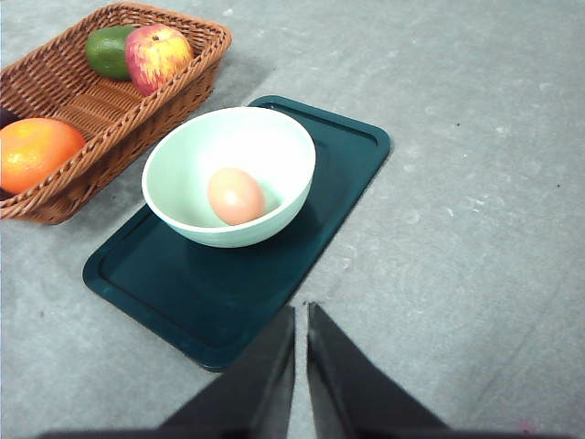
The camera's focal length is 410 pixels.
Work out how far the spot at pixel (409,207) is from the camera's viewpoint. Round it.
The spot at pixel (409,207) sits about 35 centimeters away.
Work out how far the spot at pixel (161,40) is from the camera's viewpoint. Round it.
The spot at pixel (161,40) sits about 41 centimeters away.
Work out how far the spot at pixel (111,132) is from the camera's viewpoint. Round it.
The spot at pixel (111,132) sits about 35 centimeters away.
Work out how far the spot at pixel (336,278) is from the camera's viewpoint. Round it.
The spot at pixel (336,278) sits about 32 centimeters away.
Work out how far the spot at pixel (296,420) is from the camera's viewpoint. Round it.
The spot at pixel (296,420) sits about 26 centimeters away.
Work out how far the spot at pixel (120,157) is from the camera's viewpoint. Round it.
The spot at pixel (120,157) sits about 39 centimeters away.
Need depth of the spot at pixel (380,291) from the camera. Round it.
Looks like 31 centimeters.
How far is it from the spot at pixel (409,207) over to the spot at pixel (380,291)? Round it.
My estimate is 8 centimeters.
